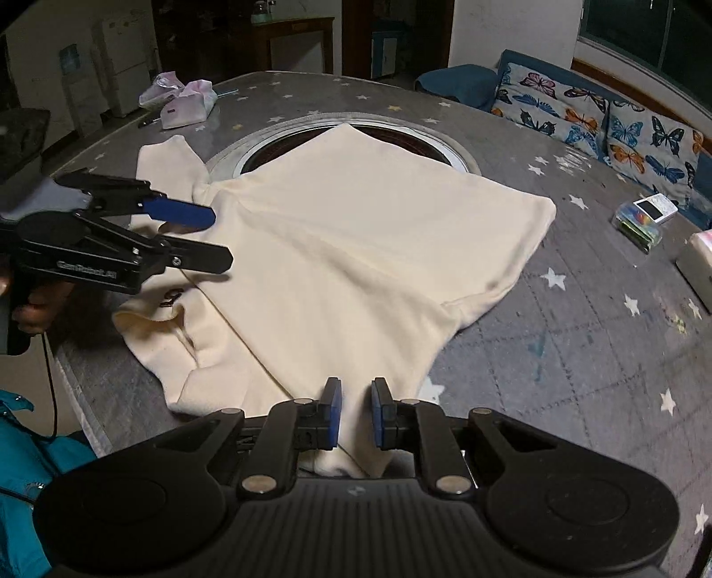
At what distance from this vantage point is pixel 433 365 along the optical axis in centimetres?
19.0

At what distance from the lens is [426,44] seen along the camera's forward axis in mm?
2713

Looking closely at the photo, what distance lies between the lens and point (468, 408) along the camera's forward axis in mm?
173

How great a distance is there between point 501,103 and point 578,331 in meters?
1.690

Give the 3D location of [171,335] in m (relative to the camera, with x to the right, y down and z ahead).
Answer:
(-0.121, 0.018, 0.193)

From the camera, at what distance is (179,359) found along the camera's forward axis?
0.598 ft

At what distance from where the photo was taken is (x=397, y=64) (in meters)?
2.915

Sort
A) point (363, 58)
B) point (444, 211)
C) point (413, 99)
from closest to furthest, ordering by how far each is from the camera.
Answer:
point (444, 211) → point (413, 99) → point (363, 58)

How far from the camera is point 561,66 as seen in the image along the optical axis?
1.269 m

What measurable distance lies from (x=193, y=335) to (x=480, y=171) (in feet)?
1.109

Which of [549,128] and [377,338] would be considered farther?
[549,128]

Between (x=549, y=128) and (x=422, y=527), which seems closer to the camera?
(x=422, y=527)

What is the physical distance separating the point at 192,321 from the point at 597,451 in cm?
26.5

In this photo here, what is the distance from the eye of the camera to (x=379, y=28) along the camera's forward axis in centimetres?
233.8

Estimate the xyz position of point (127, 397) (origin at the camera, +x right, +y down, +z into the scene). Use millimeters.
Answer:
(-148, 58, 172)

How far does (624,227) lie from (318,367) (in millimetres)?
373

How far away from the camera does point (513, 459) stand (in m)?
0.059
